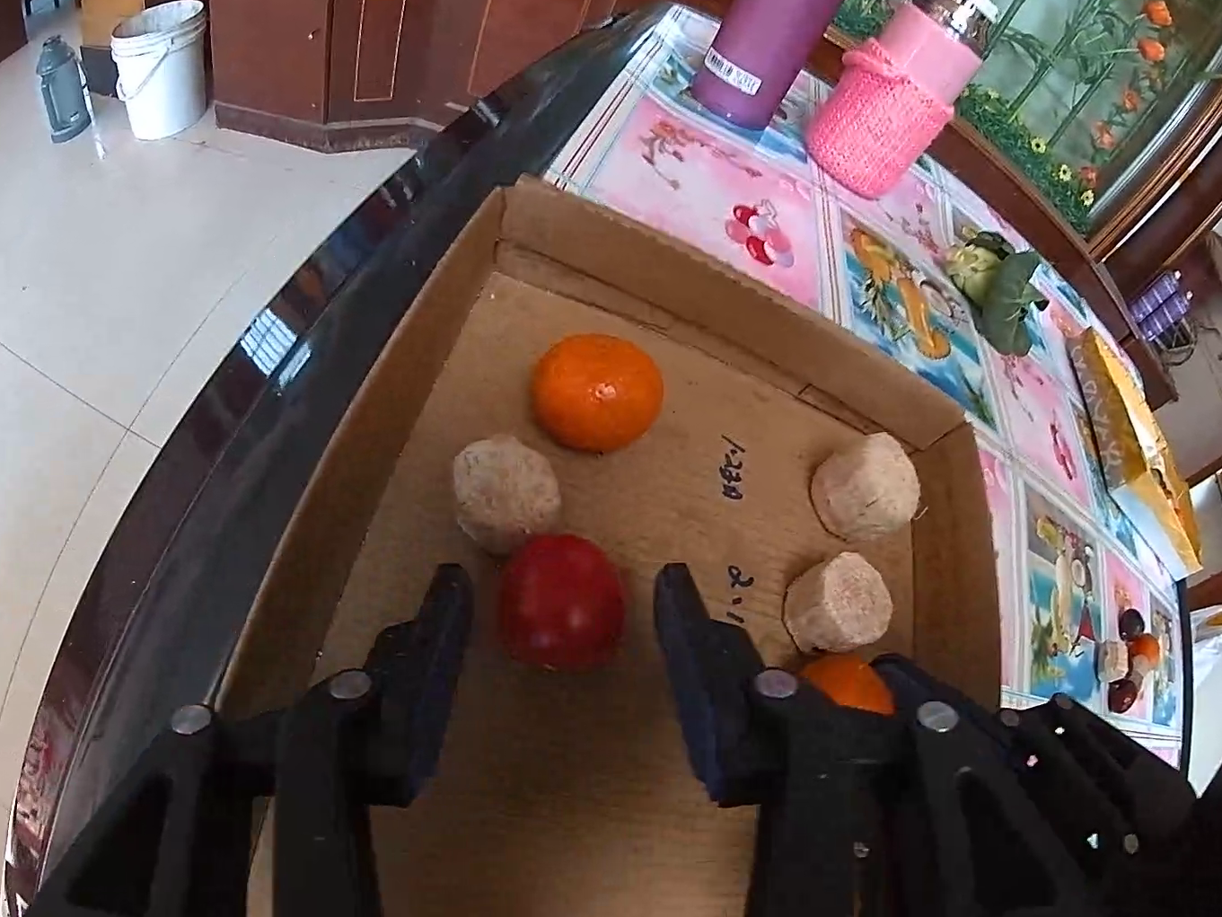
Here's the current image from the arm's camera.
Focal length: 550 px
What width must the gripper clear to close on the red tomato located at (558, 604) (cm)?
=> 2.8 cm.
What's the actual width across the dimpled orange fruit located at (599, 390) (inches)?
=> 1.4 in.
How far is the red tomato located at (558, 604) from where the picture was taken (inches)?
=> 4.5 in.
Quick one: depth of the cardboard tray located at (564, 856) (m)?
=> 0.107 m.
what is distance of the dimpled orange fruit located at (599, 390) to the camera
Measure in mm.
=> 142 mm.
